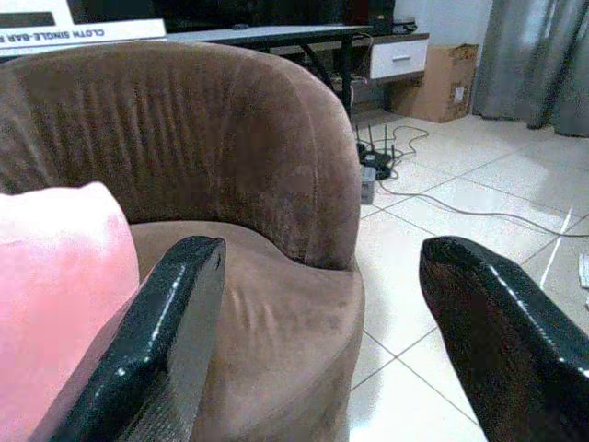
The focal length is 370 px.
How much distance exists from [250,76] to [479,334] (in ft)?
2.34

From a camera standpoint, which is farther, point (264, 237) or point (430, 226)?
point (430, 226)

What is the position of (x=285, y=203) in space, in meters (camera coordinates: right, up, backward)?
(-0.011, 0.025, -0.634)

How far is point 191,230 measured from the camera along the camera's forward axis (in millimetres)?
753

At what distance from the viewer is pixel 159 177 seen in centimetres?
77.3

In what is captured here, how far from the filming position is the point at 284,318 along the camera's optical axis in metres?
0.53

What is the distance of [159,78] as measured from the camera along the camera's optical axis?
75.7 centimetres

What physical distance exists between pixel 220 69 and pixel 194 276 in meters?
0.75

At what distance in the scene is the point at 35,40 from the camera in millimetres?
1084

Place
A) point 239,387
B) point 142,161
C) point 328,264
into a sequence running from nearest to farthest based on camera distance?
point 239,387 → point 328,264 → point 142,161

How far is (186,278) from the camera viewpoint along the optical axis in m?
0.07

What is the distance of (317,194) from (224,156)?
9.78 inches

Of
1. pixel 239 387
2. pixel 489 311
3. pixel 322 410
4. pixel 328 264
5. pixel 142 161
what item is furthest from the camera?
pixel 142 161

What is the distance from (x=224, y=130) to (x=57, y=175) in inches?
13.37

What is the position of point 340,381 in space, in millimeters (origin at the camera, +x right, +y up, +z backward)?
(73, -243, -551)

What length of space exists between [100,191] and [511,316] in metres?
0.35

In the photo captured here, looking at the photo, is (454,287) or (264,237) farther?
(264,237)

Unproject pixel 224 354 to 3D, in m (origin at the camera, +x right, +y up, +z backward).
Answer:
(-0.086, -0.175, -0.476)

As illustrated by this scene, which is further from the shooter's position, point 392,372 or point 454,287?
point 392,372

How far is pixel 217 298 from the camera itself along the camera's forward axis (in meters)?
0.09

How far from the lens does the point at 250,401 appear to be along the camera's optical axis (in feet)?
1.46

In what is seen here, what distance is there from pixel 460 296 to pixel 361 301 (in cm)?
55.3

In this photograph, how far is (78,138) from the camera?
0.74 m
